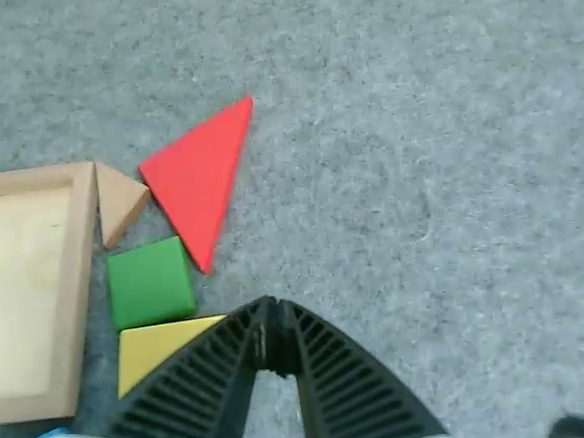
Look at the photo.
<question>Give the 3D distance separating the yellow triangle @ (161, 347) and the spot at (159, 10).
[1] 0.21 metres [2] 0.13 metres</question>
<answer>[1]</answer>
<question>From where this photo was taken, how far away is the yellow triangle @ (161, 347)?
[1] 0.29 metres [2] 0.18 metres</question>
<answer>[2]</answer>
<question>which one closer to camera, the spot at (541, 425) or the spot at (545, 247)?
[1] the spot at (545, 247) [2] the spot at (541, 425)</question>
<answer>[2]</answer>
